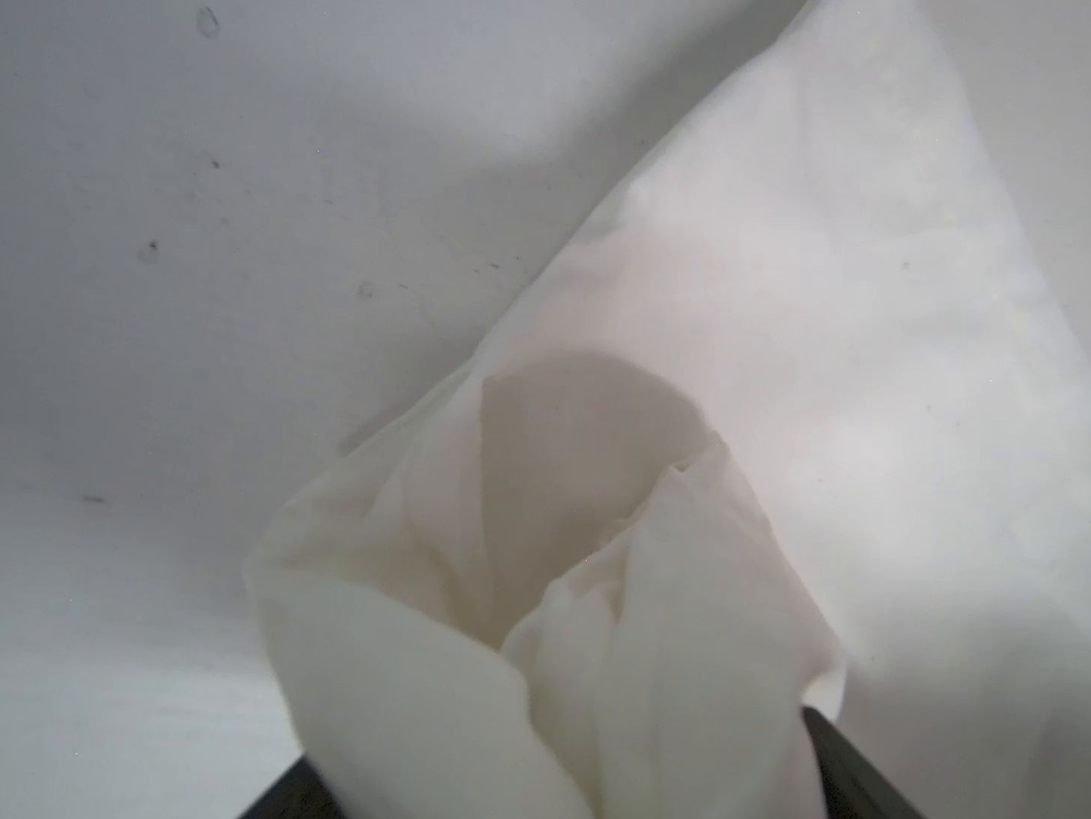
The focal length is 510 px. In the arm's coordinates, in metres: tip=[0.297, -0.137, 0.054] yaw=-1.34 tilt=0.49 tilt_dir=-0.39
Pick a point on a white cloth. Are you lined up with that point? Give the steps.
White cloth: at (778, 293)
Spot straight below the gripper: (539, 630)
Error right in the picture ≈ 0.060 m
Error up in the picture ≈ 0.084 m
Picture right, in the arm's axes = (cos(yaw), sin(yaw)) = (cos(-1.34), sin(-1.34)) = (0.229, -0.973)
Picture up, in the arm's axes = (-sin(yaw), cos(yaw)) = (0.973, 0.229)
Move = error right × picture right + error up × picture up = 0.060 × (0.229, -0.973) + 0.084 × (0.973, 0.229) = (0.095, -0.039) m
Target = tip + move = (0.297, -0.137) + (0.095, -0.039) = (0.392, -0.176) m
Length of the move = √(0.095² + (-0.039)²) = 0.103 m
Lined up (within 0.02 m)? 0.103 ≥ 0.02, so no
